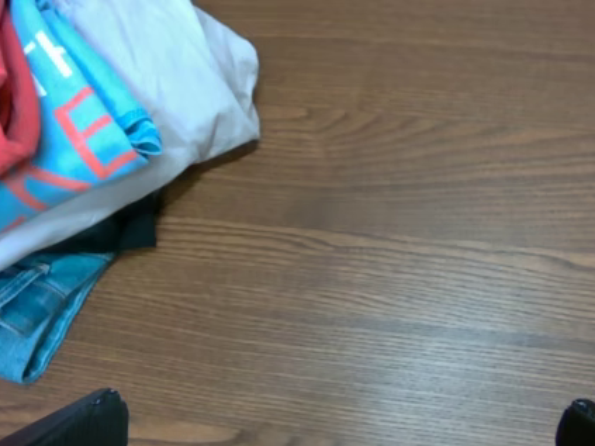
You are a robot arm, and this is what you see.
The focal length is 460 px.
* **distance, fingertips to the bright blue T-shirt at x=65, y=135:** 28 cm.
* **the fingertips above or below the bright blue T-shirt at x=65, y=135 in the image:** Below.
